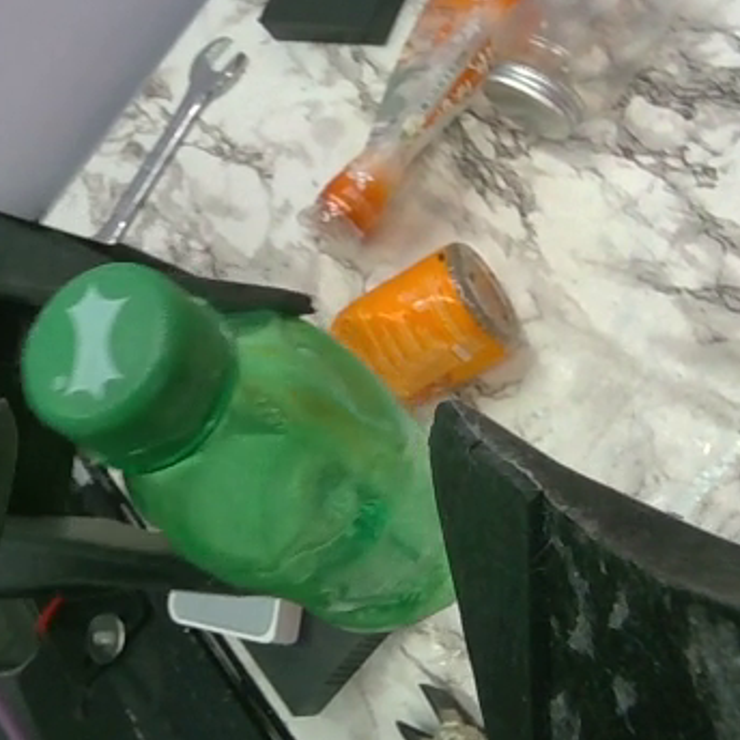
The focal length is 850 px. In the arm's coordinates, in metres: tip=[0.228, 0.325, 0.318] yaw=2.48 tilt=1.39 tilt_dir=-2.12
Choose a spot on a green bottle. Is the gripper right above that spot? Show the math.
Green bottle: at (261, 446)
Spot straight below the gripper: (218, 422)
Offset right in the image ≈ 0.006 m
Offset up in the image ≈ -0.004 m
Image right, in the arm's axes = (cos(yaw), sin(yaw)) = (cos(2.48), sin(2.48)) = (-0.789, 0.614)
Image up, in the arm's axes = (-sin(yaw), cos(yaw)) = (-0.614, -0.789)
Move = offset right * image right + offset up * image up = 0.006 * (-0.789, 0.614) + (-0.004) * (-0.614, -0.789) = (-0.002, 0.007) m
Goal = tip + move = (0.228, 0.325) + (-0.002, 0.007) = (0.226, 0.332) m
Length of the move = sqrt((-0.002)^2 + 0.007^2) = 0.007 m
Lined up (within 0.02 m)? 0.007 < 0.02, so yes
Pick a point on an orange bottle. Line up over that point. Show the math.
Orange bottle: at (444, 59)
Spot straight below the gripper: (218, 422)
Offset right in the image ≈ -0.018 m, after correcting for the viewing angle (in raw pixels, the point is right of the landing spot)
Offset up in the image ≈ 0.290 m
Image right, in the arm's axes = (cos(yaw), sin(yaw)) = (cos(2.48), sin(2.48)) = (-0.789, 0.614)
Image up, in the arm's axes = (-sin(yaw), cos(yaw)) = (-0.614, -0.789)
Move = offset right * image right + offset up * image up = -0.018 * (-0.789, 0.614) + 0.290 * (-0.614, -0.789) = (-0.164, -0.240) m
Goal = tip + move = (0.228, 0.325) + (-0.164, -0.240) = (0.064, 0.085) m
Length of the move = sqrt((-0.164)^2 + (-0.240)^2) = 0.291 m
Lined up before the move (within 0.02 m)? 0.291 >= 0.02, so no
